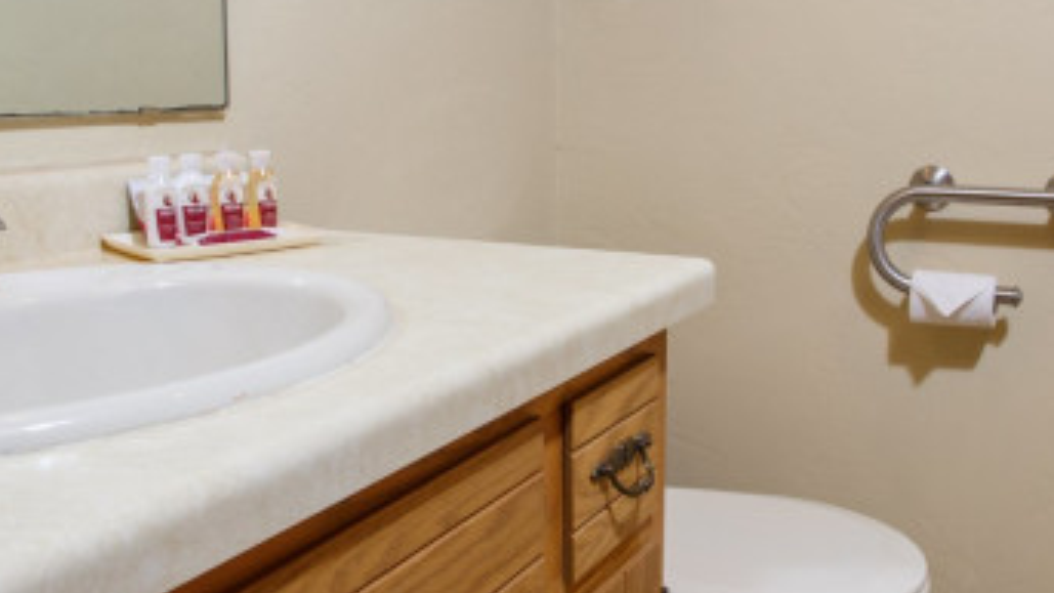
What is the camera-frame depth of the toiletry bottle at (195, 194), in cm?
99.7
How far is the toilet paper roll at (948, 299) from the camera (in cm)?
151.6
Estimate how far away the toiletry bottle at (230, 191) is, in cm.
103.8
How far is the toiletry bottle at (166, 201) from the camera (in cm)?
97.2
